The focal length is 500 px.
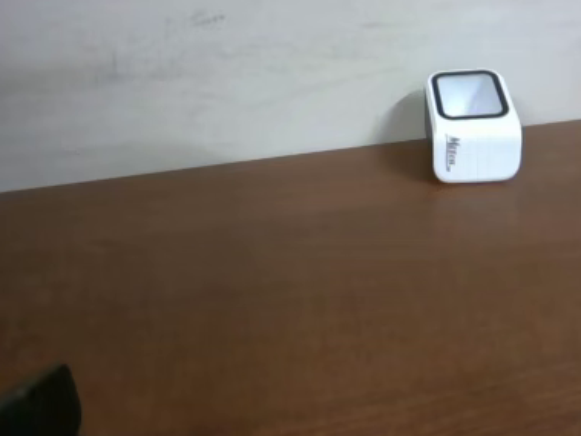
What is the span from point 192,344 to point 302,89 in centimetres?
34.5

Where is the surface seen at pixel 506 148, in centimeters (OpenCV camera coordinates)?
(21.9, -7.0, 48.5)

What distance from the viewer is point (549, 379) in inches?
11.32

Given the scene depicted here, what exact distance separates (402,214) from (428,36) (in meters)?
0.233

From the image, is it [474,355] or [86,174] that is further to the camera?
[86,174]

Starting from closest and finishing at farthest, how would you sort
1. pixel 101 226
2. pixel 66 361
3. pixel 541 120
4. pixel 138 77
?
1. pixel 66 361
2. pixel 101 226
3. pixel 138 77
4. pixel 541 120

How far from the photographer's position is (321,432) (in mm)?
281

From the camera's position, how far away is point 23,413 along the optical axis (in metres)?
0.082

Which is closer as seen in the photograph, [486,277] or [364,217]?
[486,277]

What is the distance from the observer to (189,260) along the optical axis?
450 mm

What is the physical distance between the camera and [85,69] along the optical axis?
22.48 inches

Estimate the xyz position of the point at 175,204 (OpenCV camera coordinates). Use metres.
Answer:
(-0.122, -0.014, 0.546)

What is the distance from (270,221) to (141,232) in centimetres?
12.7

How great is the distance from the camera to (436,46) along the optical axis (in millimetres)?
571

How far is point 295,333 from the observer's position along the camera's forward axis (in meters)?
0.353

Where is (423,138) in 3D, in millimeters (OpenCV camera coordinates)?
(171, -101, 624)

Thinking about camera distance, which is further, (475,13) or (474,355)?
(475,13)

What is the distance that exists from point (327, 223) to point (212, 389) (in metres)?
0.206

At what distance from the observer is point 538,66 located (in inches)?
23.08

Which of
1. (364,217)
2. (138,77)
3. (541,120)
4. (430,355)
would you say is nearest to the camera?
(430,355)

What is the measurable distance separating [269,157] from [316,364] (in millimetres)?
352

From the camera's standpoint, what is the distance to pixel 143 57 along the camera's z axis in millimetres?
567

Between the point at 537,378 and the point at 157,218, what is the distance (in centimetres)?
38.1
